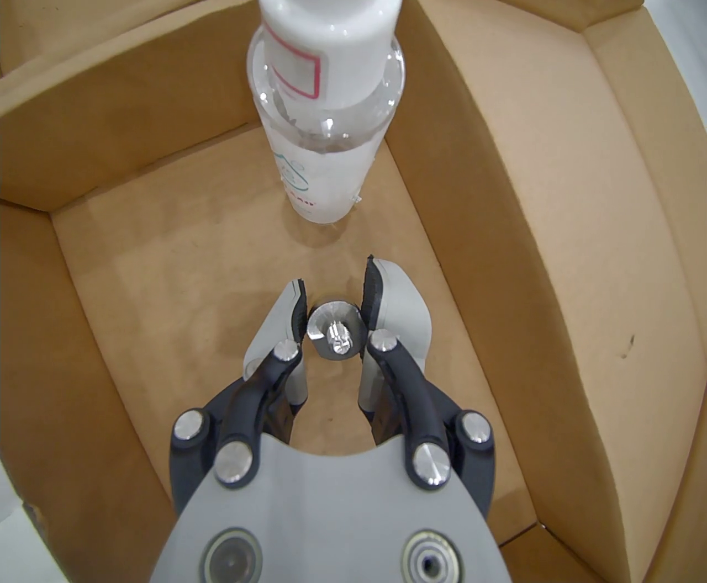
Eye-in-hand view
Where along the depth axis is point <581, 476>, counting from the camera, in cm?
Depth: 11.3 centimetres.

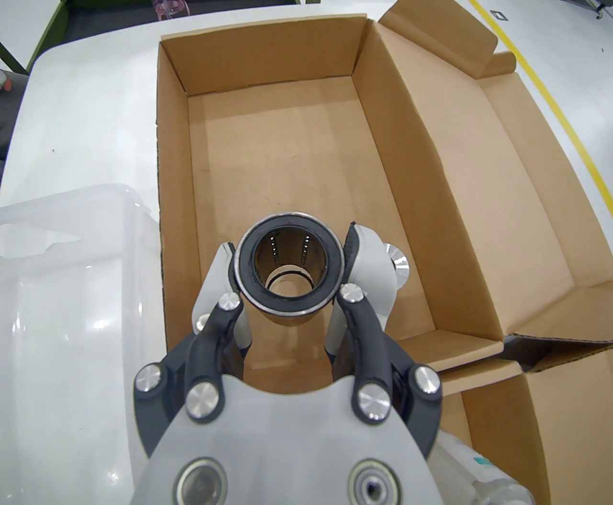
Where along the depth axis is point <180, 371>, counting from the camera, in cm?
Depth: 7.4 centimetres.

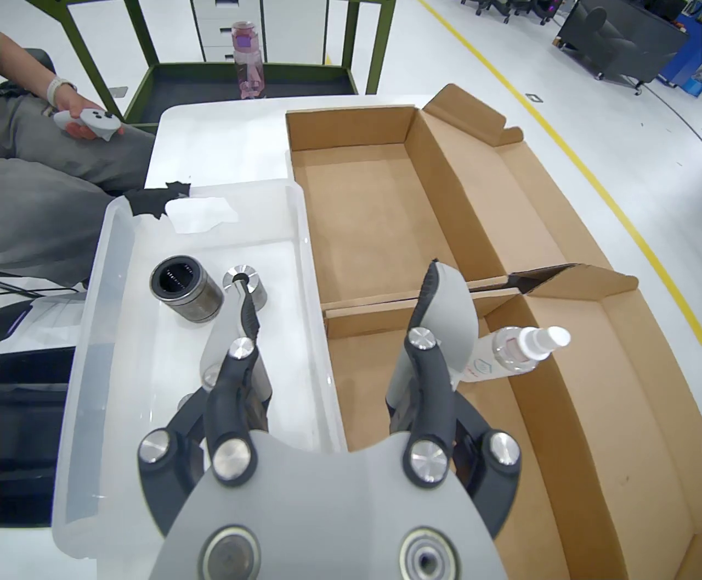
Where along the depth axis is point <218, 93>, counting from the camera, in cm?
Depth: 80.4 centimetres.

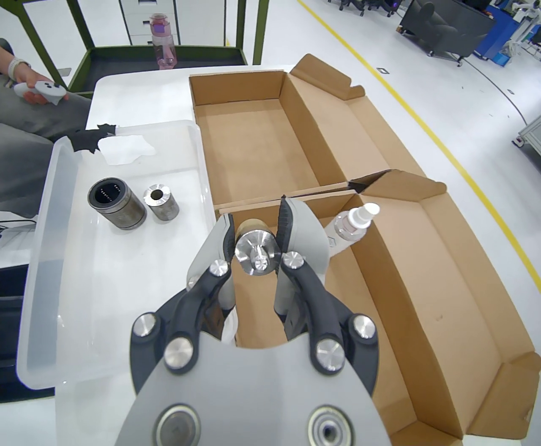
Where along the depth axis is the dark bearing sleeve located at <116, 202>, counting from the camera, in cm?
Depth: 25.9 centimetres.

